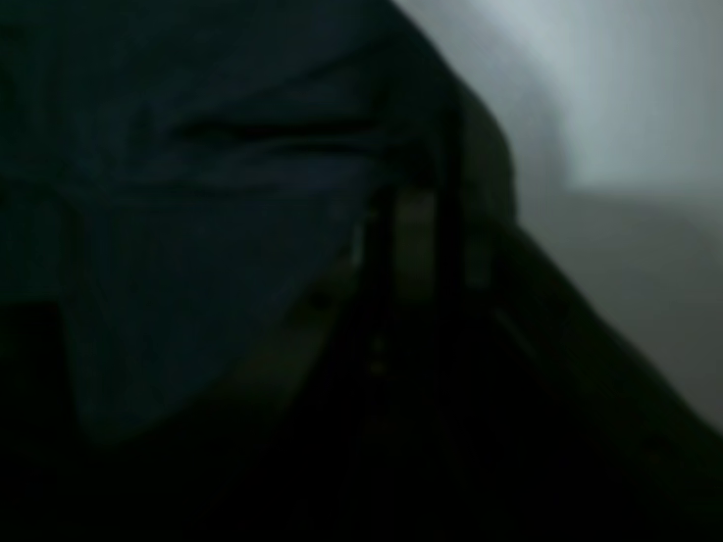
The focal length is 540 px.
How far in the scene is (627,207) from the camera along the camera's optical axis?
114 millimetres

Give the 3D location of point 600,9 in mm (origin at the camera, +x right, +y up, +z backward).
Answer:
(55, 60, -116)

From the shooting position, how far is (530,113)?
125 mm

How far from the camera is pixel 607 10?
11.5 centimetres

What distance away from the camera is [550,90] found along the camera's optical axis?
0.123 meters

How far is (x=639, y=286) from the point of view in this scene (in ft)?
0.371

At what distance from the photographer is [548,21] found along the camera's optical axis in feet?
0.401

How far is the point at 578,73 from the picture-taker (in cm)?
11.9

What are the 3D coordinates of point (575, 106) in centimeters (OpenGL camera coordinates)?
(5.0, 3.9, -12.0)

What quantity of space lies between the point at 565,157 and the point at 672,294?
0.039m

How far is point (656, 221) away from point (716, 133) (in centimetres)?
2.2

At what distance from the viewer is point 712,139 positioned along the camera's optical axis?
4.11 inches

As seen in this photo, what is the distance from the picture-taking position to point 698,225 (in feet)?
0.349

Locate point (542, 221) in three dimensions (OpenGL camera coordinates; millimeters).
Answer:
(44, 12, -125)
